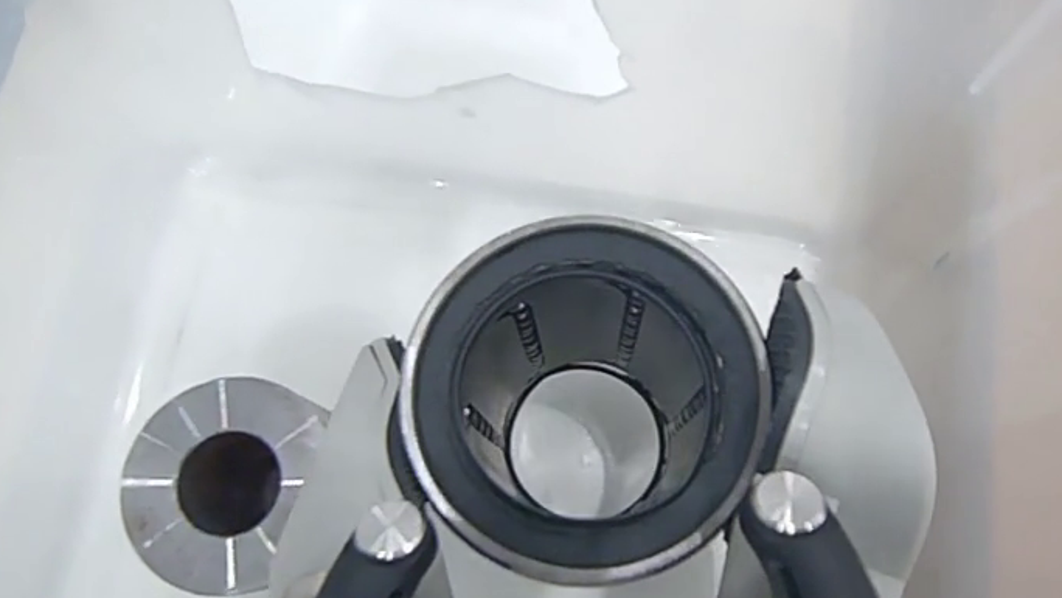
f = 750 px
1. Camera distance of the steel cylindrical bearing?
Approx. 105 mm.
2. Find the true width of the steel cylindrical bearing.
Approx. 51 mm.
